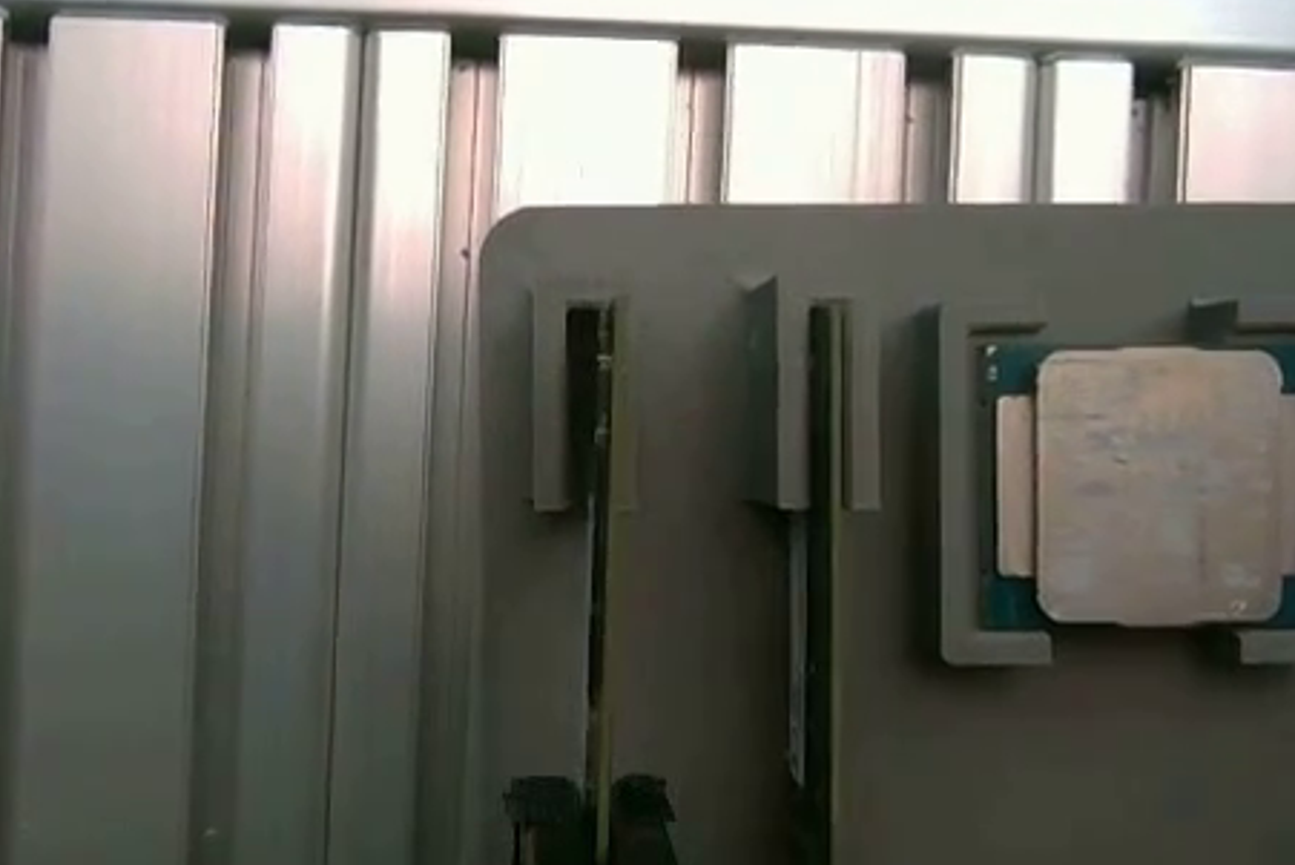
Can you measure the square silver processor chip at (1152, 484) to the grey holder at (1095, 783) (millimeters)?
about 52mm
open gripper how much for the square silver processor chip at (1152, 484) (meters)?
about 0.039m
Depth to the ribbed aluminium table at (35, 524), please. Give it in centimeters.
about 19.9cm
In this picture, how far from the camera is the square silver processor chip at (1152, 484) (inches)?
about 6.9in
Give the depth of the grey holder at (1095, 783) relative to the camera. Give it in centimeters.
about 18.7cm
